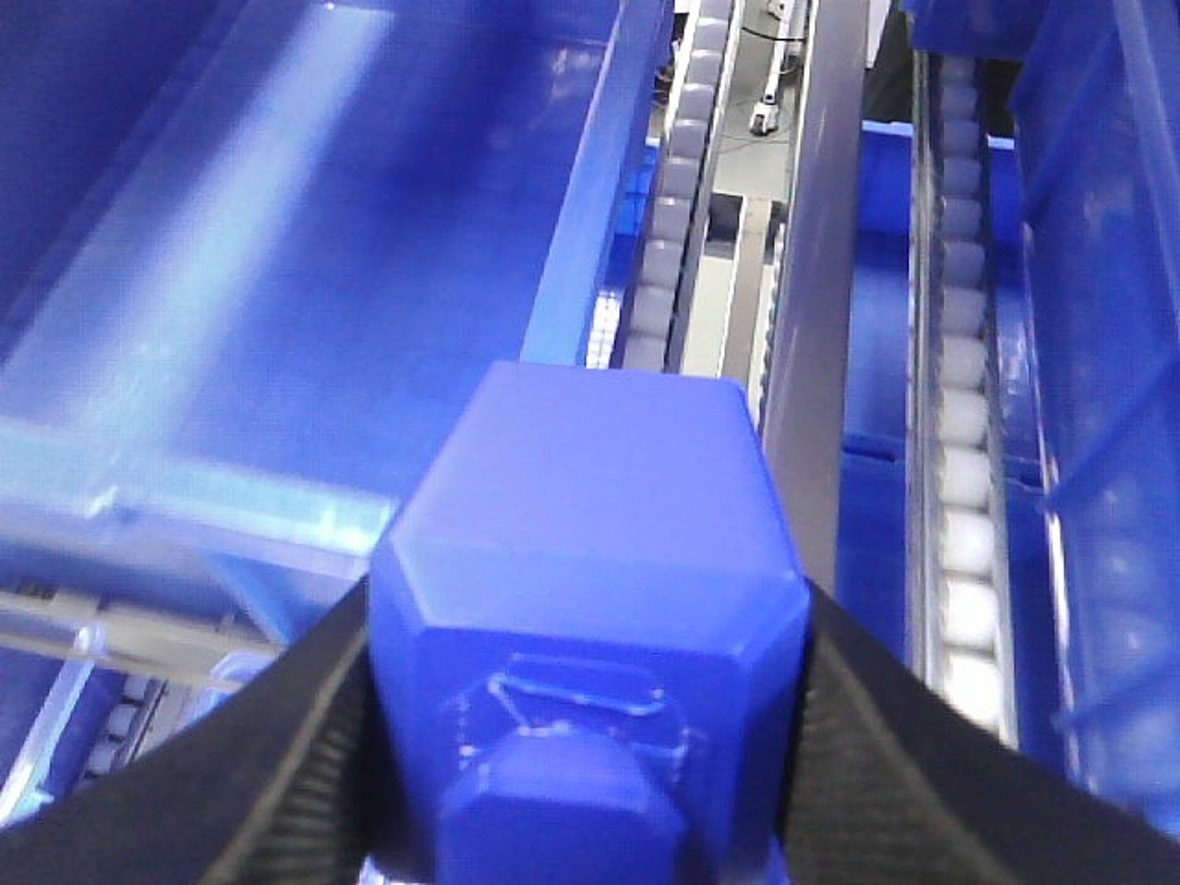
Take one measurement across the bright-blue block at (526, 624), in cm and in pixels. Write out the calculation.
Real size: about 4.3 cm
Opposite edges: (369, 624), (810, 624)
Size in pixels = 810 - 369 = 441 px
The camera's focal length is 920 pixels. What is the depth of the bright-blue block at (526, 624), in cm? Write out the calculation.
Distance from the camera = focal length * real size / size in pixels = 920 * 4.3 / 441 = 9.0 cm
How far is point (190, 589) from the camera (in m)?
0.355
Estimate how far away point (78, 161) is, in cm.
53.8
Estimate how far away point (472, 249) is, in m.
0.523
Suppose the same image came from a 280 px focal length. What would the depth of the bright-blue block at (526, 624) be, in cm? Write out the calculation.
Distance from the camera = focal length * real size / size in pixels = 280 * 4.3 / 441 = 2.7 cm
